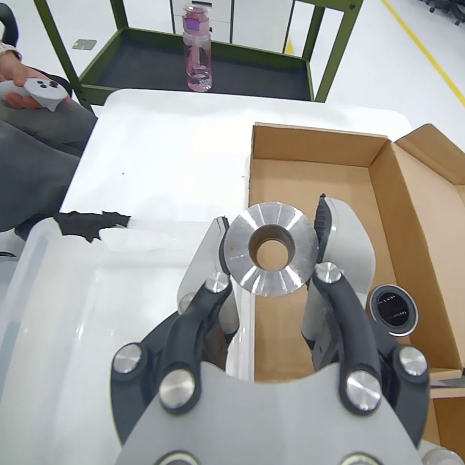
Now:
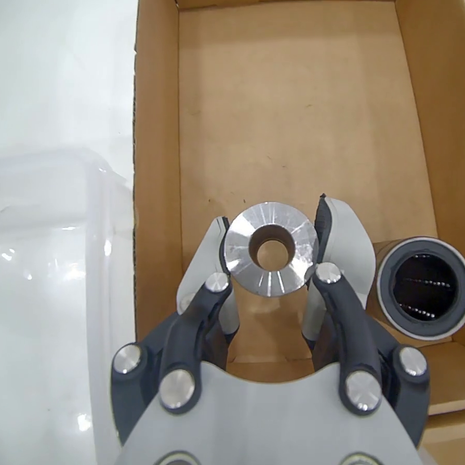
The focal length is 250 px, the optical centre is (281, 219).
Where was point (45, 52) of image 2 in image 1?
[167, 164]
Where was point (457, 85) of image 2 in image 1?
[402, 215]
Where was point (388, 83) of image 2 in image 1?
[367, 209]
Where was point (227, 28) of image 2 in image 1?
[280, 171]
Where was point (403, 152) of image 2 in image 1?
[376, 247]
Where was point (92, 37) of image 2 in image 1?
[199, 162]
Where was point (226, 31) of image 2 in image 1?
[279, 172]
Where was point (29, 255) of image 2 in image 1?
[138, 287]
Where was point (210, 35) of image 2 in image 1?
[270, 173]
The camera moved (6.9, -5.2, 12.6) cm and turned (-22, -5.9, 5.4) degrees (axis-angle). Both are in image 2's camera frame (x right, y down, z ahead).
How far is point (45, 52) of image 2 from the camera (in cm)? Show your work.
Match in image 1: (167, 164)
Lens distortion: too large to triangulate
Depth ≈ 21.5 cm
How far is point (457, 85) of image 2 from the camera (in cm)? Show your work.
Match in image 1: (402, 215)
Lens distortion: too large to triangulate
Depth ≈ 16.3 cm
